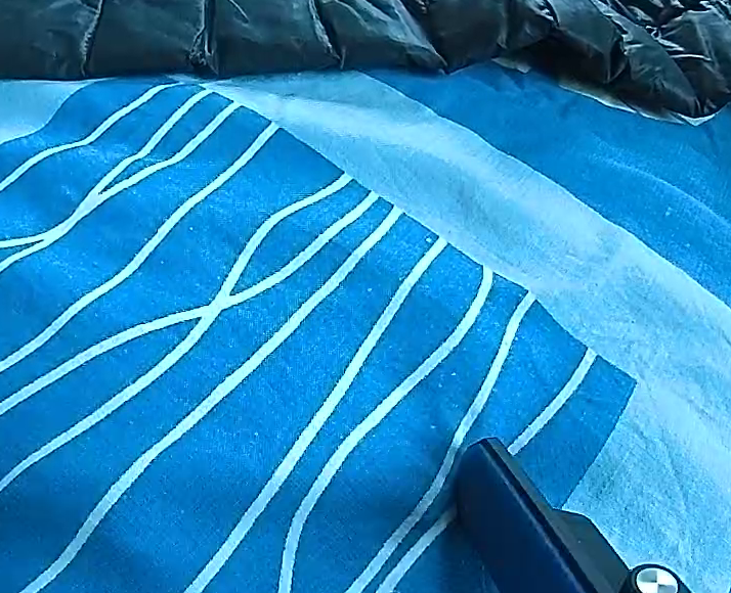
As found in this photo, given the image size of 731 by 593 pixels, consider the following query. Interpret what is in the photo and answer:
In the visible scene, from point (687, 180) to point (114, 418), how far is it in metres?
0.185

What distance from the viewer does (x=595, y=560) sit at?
8.1cm

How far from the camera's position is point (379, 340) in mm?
134

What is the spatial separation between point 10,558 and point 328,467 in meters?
0.060

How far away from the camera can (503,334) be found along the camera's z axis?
0.139 meters

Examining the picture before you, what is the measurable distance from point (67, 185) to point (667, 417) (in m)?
0.158

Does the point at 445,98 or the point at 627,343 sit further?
the point at 445,98

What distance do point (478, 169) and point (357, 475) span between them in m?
0.099

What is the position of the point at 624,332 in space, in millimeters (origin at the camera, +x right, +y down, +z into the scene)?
(63, 9, 141)

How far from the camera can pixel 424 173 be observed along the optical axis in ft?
0.563

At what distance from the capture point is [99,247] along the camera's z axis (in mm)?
139

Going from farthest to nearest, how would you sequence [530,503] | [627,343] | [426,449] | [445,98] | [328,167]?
[445,98] > [328,167] > [627,343] > [426,449] > [530,503]

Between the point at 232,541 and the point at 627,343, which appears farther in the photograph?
the point at 627,343

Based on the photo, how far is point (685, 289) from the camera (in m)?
0.151

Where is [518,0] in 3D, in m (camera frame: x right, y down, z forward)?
(0.062, -0.107, 0.211)

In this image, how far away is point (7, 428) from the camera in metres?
0.105

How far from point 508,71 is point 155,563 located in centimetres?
20.0

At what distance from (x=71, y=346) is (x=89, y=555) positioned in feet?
0.152

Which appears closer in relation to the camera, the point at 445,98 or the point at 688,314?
the point at 688,314

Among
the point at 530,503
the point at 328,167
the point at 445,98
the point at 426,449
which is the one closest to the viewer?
the point at 530,503

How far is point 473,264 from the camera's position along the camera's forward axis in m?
0.152

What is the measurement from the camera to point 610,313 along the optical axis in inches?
5.72

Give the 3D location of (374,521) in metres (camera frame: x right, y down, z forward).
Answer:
(0.003, 0.041, 0.109)
